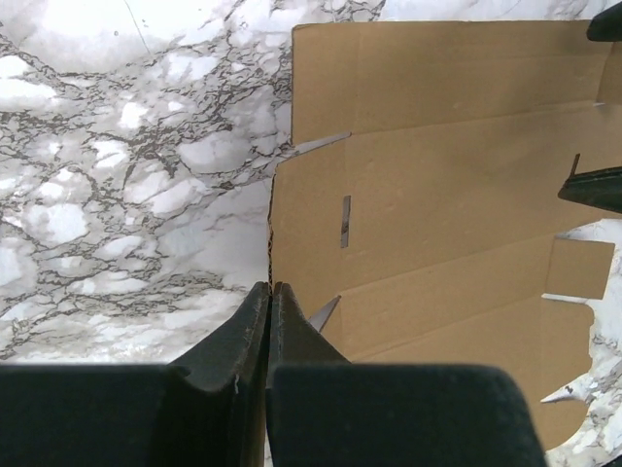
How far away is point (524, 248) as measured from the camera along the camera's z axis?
0.303m

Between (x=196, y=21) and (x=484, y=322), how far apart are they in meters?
0.272

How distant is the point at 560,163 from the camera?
282mm

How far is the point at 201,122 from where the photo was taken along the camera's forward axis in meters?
0.235

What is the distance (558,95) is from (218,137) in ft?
0.661

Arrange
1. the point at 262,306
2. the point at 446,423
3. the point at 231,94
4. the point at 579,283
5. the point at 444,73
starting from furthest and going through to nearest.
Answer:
the point at 579,283 → the point at 231,94 → the point at 444,73 → the point at 262,306 → the point at 446,423

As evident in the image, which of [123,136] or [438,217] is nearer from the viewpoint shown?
[123,136]

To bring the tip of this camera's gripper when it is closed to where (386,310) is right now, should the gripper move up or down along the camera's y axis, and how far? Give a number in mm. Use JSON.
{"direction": "down", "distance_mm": 28}

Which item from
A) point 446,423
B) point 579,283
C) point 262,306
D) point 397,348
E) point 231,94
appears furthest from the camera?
point 579,283

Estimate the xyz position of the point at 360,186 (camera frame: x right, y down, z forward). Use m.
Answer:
(0.026, -0.025, 0.223)

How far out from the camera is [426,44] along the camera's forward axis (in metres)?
0.198

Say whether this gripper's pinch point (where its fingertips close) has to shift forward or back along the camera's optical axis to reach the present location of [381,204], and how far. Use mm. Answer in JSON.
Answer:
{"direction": "forward", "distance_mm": 86}

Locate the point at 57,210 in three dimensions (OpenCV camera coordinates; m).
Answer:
(-0.136, -0.012, 0.220)

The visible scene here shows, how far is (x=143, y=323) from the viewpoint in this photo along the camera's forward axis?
24.2cm

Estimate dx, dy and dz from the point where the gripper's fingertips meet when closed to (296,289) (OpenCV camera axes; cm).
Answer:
(0.6, 0.9, 7.1)

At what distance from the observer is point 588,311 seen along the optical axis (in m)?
0.342

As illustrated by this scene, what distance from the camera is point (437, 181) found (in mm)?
246

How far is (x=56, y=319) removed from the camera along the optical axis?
228 mm

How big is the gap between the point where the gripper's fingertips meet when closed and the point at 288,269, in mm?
63

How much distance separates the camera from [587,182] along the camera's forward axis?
0.181 meters

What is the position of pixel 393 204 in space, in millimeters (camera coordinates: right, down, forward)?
(46, -16, 238)

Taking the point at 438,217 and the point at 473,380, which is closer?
the point at 473,380

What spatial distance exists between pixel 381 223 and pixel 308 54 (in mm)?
101

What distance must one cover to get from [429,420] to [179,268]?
0.229 meters

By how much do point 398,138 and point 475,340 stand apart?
0.170 metres

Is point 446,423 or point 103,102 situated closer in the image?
point 446,423

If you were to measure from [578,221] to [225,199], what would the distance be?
257 millimetres
